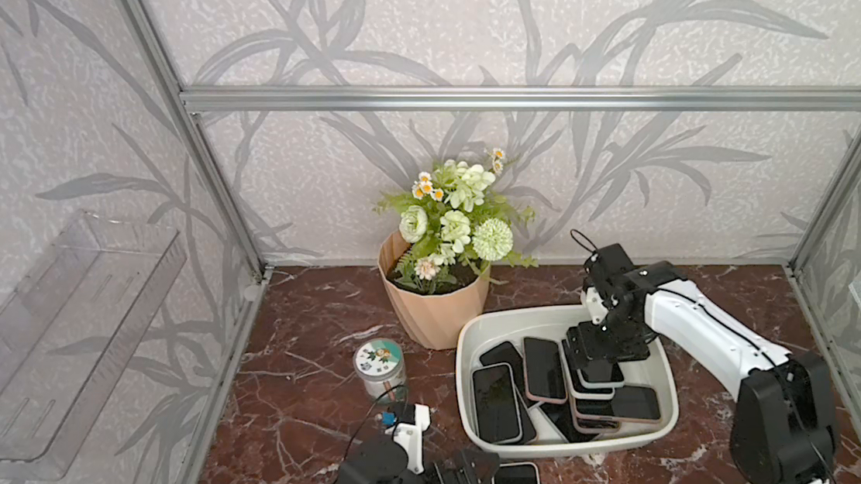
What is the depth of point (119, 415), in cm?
84.7
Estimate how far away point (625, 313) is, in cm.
74.9
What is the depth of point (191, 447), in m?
1.011
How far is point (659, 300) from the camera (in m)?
0.689
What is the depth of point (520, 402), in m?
0.978
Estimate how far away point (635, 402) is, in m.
1.029
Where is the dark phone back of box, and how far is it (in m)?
(504, 352), 1.075 m
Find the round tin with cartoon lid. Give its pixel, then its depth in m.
(380, 363), 0.965 m
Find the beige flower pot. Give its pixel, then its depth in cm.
(427, 321), 99.1 cm
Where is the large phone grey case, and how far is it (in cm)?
(497, 417), 97.4 cm
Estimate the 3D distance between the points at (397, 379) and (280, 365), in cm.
25.3
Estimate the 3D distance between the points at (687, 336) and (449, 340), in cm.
49.2
